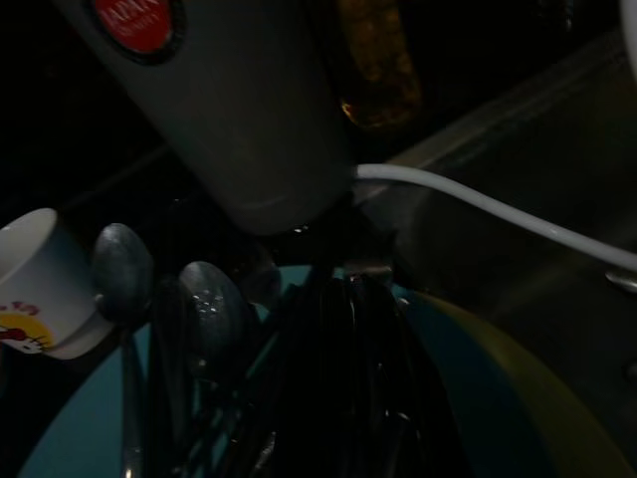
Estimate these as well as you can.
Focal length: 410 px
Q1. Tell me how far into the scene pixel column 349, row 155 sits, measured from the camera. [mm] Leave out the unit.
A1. 286

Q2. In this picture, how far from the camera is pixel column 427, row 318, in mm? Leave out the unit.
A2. 133

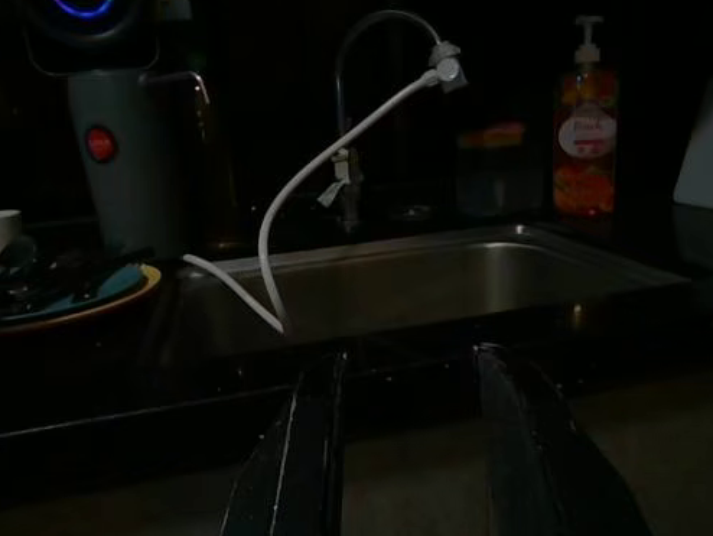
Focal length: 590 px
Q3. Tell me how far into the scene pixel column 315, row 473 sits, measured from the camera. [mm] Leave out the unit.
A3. 72

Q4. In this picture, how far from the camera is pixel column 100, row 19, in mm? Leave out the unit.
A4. 691

